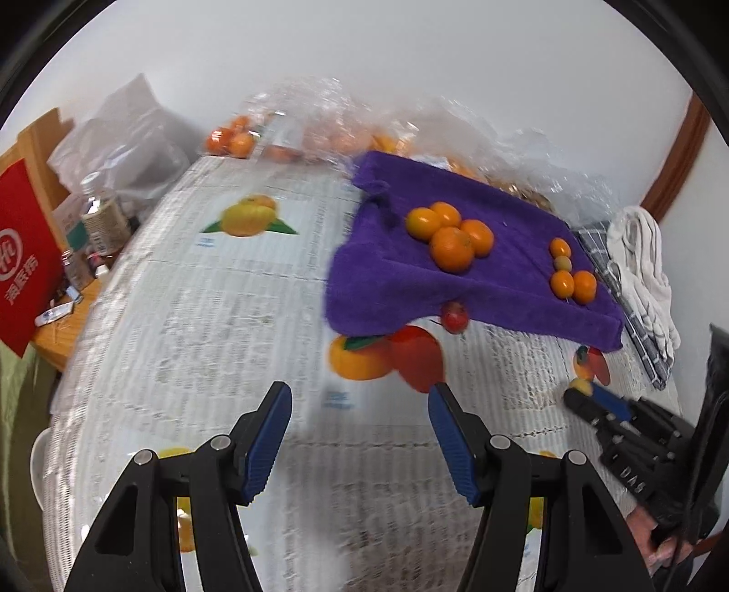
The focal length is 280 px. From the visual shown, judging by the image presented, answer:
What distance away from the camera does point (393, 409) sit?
0.166m

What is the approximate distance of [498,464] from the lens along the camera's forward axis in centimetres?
6.5

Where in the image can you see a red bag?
(23, 255)

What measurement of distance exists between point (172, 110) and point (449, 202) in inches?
20.28

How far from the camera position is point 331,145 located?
29.7 centimetres

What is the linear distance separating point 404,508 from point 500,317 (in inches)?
6.56

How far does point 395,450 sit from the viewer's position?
5.95 inches

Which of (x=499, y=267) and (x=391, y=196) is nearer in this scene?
(x=499, y=267)

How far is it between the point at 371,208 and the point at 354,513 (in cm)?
21.7

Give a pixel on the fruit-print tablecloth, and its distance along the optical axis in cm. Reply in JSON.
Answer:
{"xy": [205, 319], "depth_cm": 17.1}

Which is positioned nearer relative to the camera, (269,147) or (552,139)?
(269,147)

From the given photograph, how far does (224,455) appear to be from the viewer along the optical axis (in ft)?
0.219

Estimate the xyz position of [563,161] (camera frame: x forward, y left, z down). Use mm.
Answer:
(390, -412, -313)

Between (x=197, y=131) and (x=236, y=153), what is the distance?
0.203m

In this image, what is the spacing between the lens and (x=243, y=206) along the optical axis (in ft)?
0.798

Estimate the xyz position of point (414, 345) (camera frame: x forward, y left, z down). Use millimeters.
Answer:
(197, -39, 21)

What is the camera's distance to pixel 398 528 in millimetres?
121

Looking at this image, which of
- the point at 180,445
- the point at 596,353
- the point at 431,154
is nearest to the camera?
the point at 180,445

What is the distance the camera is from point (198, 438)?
12.8 centimetres

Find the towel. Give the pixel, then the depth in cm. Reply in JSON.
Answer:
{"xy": [456, 278], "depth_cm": 19.2}
